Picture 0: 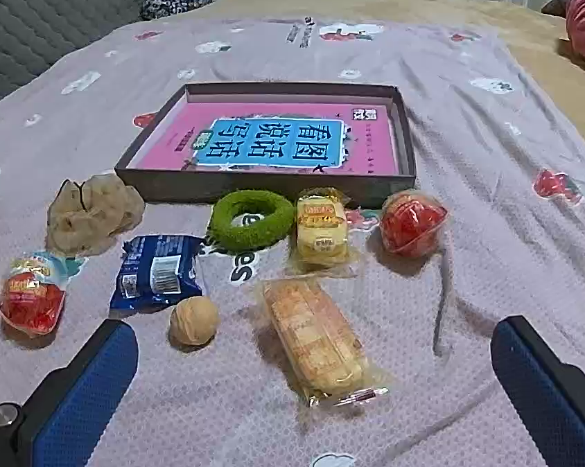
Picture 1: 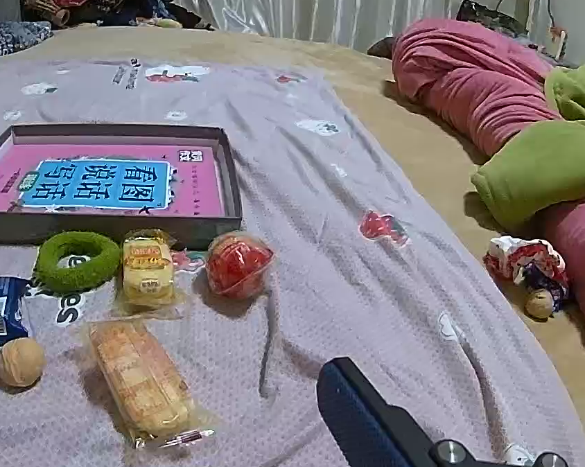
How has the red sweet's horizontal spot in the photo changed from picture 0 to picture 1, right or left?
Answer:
Left.
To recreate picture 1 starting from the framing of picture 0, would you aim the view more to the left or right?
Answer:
Right.
